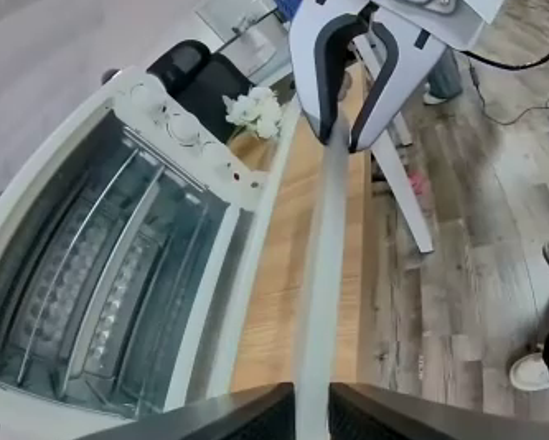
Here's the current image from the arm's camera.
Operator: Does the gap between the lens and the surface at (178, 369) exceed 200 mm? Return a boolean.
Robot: true
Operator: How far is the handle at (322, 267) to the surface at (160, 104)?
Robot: approx. 335 mm
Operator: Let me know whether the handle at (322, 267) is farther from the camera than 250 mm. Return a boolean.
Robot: false
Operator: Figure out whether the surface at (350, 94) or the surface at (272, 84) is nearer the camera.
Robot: the surface at (350, 94)
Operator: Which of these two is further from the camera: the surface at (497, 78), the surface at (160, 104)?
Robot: the surface at (497, 78)
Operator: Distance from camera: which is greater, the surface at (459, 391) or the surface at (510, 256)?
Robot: the surface at (510, 256)
